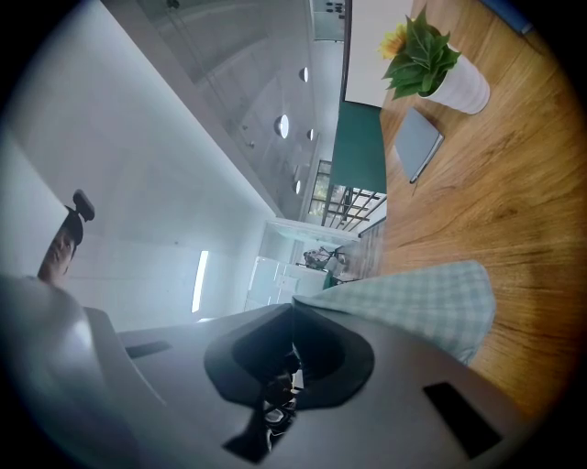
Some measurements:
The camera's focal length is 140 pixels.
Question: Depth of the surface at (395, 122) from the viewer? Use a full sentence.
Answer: The estimated depth of the surface at (395, 122) from the camera is 0.37 m.

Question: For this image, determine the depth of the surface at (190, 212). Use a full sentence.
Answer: Measured from the camera, the surface at (190, 212) is 2.24 m away.

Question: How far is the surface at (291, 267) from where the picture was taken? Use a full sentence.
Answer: From where the picture was taken, the surface at (291, 267) is about 3.15 m away.

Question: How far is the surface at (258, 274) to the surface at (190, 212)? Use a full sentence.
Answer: The distance of the surface at (258, 274) from the surface at (190, 212) is about 2.02 m.

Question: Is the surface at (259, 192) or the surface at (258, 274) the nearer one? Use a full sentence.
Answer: Between the surface at (258, 274) and the surface at (259, 192), the nearer to the camera turns out to be the surface at (259, 192).

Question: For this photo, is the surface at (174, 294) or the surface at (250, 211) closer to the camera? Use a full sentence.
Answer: Between the surface at (174, 294) and the surface at (250, 211), the one that comes first in depth is the surface at (174, 294).

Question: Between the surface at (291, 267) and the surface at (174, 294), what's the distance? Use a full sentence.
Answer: The distance separating the surface at (291, 267) and the surface at (174, 294) is roughly 2.50 m.

